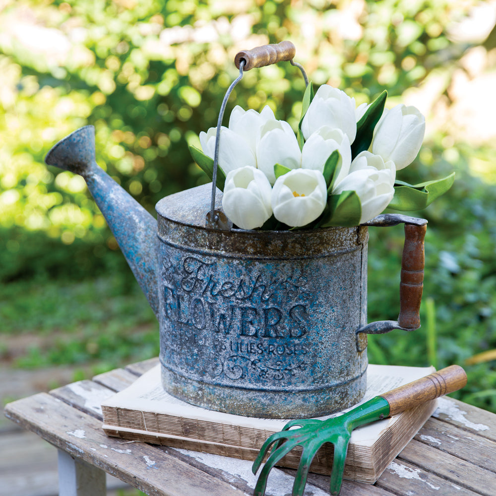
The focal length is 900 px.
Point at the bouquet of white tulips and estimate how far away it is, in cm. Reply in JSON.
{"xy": [317, 162], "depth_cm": 79.1}
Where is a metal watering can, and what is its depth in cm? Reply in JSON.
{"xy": [251, 292], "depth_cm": 83.1}
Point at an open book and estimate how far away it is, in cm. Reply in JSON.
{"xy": [250, 434], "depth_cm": 84.5}
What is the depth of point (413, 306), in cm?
85.2
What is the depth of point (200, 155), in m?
0.84
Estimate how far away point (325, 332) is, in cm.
84.8
